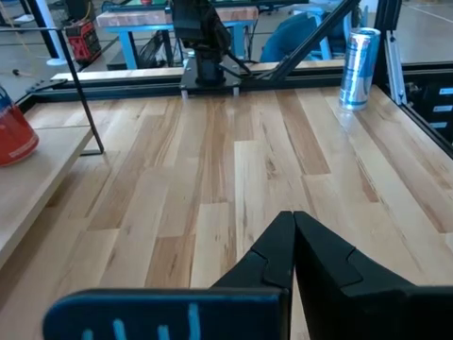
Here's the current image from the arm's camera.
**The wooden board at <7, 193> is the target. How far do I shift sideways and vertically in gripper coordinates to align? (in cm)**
left 29.3 and down 7.8

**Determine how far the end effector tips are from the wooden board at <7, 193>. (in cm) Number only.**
36.6

